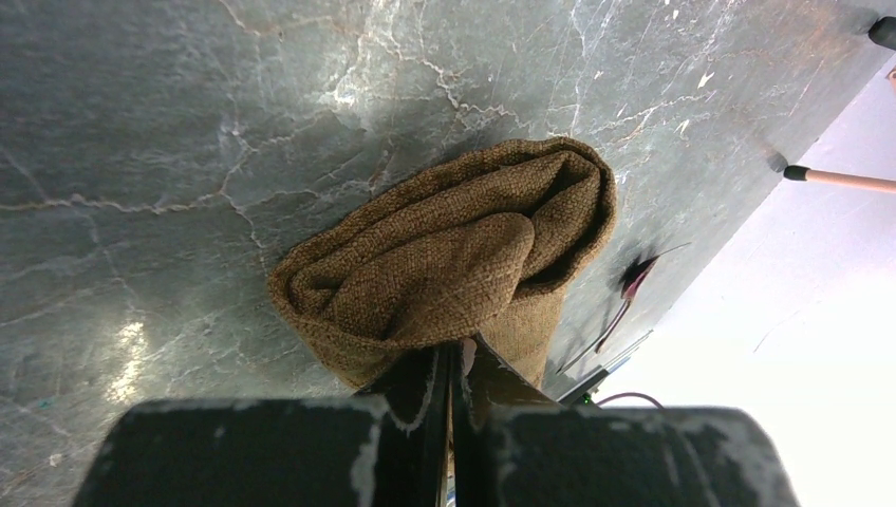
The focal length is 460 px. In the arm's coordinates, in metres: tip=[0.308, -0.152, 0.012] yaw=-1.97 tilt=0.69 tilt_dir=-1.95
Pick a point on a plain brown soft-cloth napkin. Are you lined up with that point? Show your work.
Plain brown soft-cloth napkin: at (452, 259)
Going straight down, the gripper lands at: (433, 296)
Offset right in the picture: about -0.009 m (measured in the arm's xy plane; from this camera angle, the point appears right of the landing spot)
Offset up in the picture: about 0.047 m
Picture right, in the arm's axes = (cos(yaw), sin(yaw)) = (cos(-1.97), sin(-1.97)) = (-0.389, -0.921)
Picture up, in the arm's axes = (-sin(yaw), cos(yaw)) = (0.921, -0.389)
Move = offset right * picture right + offset up * picture up = -0.009 * (-0.389, -0.921) + 0.047 * (0.921, -0.389) = (0.047, -0.010) m
New position = tip + move = (0.308, -0.152) + (0.047, -0.010) = (0.355, -0.162) m
Length of the move = sqrt(0.047^2 + (-0.010)^2) = 0.048 m
Lined up (within 0.02 m)? 0.048 >= 0.02, so no
